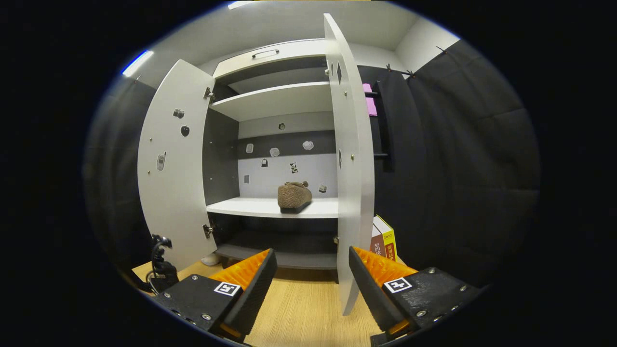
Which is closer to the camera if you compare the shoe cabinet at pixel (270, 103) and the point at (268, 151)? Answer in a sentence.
Comparing the shoe cabinet at pixel (270, 103) with the point at (268, 151), the nearer to the camera is the shoe cabinet at pixel (270, 103).
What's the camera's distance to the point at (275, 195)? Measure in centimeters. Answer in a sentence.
By my estimate, the point at (275, 195) is 73.6 centimeters from the camera.
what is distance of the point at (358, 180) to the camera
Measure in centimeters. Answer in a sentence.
The point at (358, 180) has a depth from the camera of 15.7 centimeters.
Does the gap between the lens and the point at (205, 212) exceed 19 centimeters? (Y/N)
Y
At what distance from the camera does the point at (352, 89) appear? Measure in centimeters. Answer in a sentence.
Along the camera's viewing axis, the point at (352, 89) is 14.3 centimeters out.
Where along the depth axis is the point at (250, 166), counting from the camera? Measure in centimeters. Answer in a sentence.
Measured from the camera, the point at (250, 166) is 73.7 centimeters away.
